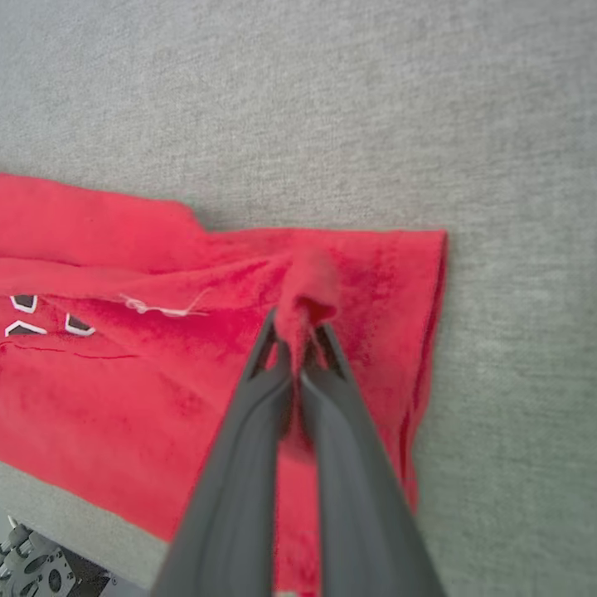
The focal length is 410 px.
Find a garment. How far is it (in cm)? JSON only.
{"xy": [93, 357], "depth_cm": 18.0}
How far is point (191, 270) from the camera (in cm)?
14.6
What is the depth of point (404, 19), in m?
0.134
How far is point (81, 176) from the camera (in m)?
0.205
